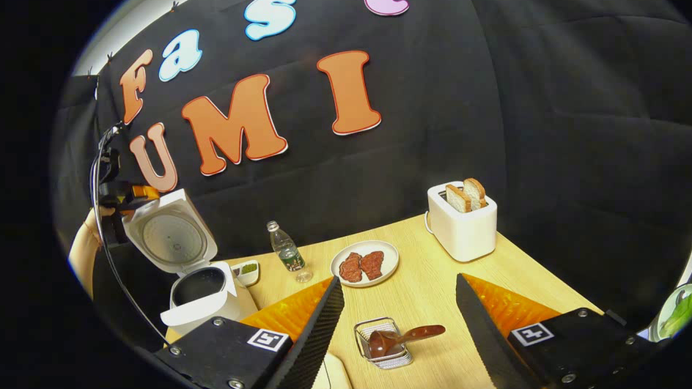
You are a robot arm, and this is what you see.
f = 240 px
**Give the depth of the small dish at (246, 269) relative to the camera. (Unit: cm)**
approximately 78.7 cm

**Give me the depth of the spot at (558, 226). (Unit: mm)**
approximately 578 mm

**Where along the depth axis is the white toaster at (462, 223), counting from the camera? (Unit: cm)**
approximately 48.0 cm

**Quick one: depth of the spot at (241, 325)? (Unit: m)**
approximately 0.082 m

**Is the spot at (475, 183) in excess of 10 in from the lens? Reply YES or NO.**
YES

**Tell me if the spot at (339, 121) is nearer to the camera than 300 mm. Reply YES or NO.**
NO

